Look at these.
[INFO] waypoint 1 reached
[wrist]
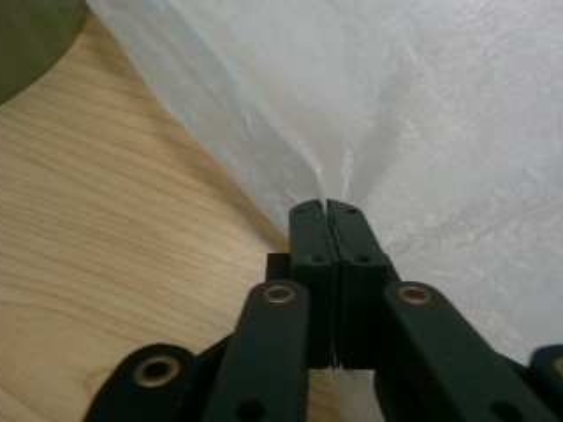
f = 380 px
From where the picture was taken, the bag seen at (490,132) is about 14.1 cm away.
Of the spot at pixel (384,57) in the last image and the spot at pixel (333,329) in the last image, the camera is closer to the spot at pixel (333,329) in the last image.
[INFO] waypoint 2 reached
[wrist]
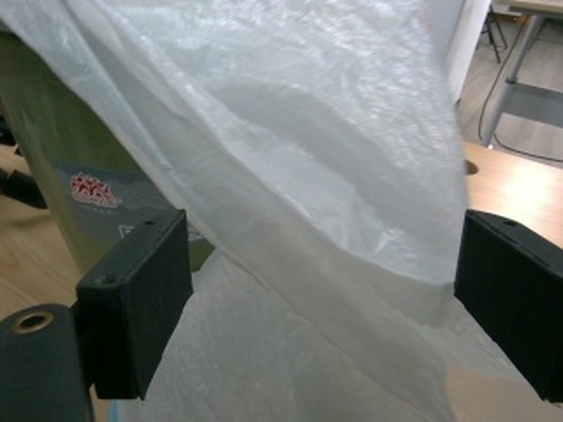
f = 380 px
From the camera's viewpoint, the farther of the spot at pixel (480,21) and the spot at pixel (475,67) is the spot at pixel (475,67).
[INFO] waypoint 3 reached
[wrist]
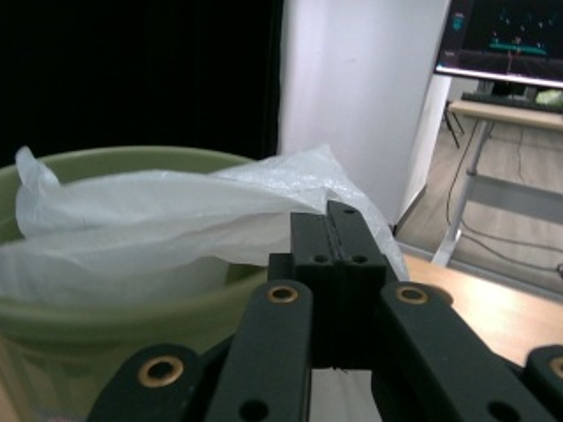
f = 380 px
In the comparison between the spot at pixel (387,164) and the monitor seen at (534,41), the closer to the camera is the monitor seen at (534,41).
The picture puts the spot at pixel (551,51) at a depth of 148.6 cm.
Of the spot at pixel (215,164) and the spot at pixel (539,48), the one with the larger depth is the spot at pixel (539,48).
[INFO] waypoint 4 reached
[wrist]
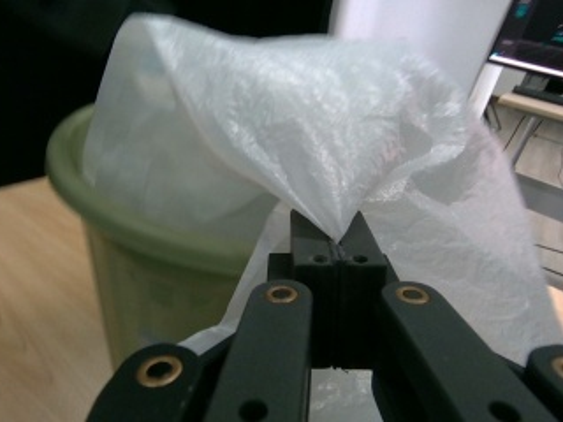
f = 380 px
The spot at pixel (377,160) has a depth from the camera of 11.2 cm.
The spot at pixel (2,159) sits 107.7 cm from the camera.
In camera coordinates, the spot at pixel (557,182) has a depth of 275.0 cm.
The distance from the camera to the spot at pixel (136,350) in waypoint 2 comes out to 6.8 cm.
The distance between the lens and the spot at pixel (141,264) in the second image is 7.0 cm.
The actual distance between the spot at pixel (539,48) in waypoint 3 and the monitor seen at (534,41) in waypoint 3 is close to 3.5 cm.
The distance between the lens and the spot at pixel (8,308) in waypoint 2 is 26.8 cm.
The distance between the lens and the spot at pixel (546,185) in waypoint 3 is 271.7 cm.
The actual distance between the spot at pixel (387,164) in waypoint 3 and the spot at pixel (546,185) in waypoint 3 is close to 163.5 cm.
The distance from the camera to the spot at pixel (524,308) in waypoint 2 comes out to 7.3 cm.
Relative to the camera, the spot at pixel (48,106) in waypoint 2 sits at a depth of 16.8 cm.
